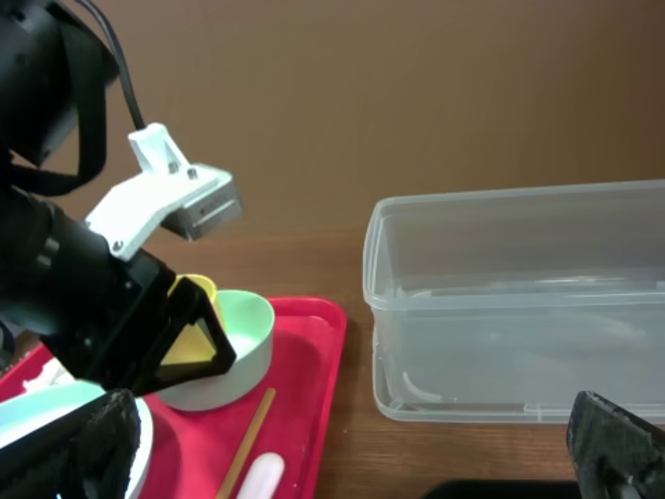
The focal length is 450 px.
How far to go forward till I'm level with the yellow cup at (193, 348)? -> The yellow cup at (193, 348): 17.4 cm.
How far away along the pointing direction is the bowl at (205, 394) from the gripper fingertips? -> About 18.0 cm.
